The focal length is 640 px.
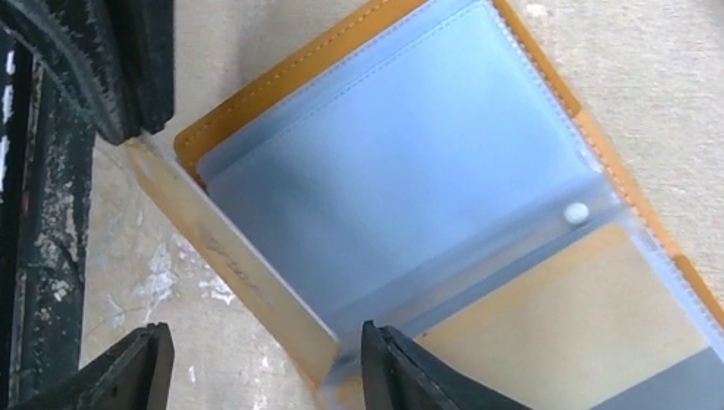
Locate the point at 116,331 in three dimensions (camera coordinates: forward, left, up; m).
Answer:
(0.202, 0.081, -0.042)

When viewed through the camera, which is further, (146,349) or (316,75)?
(316,75)

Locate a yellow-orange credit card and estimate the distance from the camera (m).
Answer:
[579,331], 0.165 m

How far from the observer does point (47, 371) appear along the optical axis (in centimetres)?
22.6

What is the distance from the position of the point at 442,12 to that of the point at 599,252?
0.242 ft

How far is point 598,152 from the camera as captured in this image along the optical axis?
0.17 metres

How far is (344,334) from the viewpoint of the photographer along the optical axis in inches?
7.01

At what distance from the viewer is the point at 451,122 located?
0.17 m

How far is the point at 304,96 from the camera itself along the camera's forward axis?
18.3 centimetres

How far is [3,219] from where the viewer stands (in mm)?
212

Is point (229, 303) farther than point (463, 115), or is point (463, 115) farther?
point (229, 303)

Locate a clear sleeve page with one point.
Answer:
[226, 257]

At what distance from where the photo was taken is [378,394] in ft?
0.41

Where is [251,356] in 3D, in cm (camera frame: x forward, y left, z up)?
(19.2, 3.4, -4.6)

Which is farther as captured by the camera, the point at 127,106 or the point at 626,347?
the point at 626,347

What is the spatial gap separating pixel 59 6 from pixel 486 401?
0.09m

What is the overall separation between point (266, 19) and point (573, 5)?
0.288 ft

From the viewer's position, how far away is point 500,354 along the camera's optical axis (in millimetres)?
169

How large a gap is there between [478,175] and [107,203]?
12.0 centimetres
